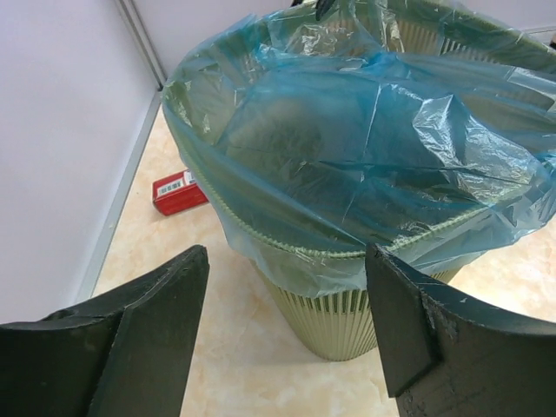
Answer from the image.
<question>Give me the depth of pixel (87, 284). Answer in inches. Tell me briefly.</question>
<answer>Maybe 20.5 inches.</answer>
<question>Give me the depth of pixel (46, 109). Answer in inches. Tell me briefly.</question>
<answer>Maybe 19.5 inches.</answer>
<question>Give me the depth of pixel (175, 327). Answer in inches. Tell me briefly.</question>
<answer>Maybe 4.2 inches.</answer>
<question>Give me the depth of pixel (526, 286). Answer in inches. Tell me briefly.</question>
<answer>Maybe 16.9 inches.</answer>
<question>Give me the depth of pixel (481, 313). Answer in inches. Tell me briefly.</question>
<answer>Maybe 2.9 inches.</answer>
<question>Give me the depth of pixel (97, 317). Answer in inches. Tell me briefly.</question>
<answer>Maybe 2.8 inches.</answer>
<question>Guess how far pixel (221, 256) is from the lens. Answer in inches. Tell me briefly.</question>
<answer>Close to 20.2 inches.</answer>
